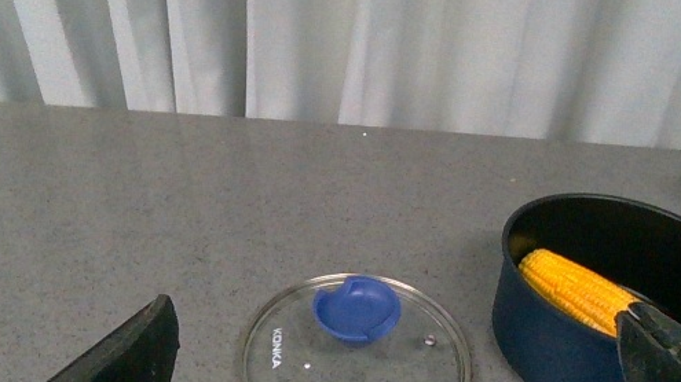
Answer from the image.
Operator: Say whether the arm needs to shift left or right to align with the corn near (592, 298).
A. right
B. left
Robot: A. right
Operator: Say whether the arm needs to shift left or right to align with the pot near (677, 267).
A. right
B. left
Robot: A. right
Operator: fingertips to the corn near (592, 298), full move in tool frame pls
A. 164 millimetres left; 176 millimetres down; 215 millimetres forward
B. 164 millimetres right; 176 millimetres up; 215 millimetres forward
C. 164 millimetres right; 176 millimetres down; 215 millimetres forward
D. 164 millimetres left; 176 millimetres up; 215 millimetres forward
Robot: C. 164 millimetres right; 176 millimetres down; 215 millimetres forward
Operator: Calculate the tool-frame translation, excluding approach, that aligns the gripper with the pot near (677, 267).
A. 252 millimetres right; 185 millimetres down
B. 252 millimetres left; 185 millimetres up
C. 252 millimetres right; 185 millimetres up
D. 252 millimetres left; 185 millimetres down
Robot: A. 252 millimetres right; 185 millimetres down
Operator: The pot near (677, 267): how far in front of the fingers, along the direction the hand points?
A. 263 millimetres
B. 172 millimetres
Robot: A. 263 millimetres
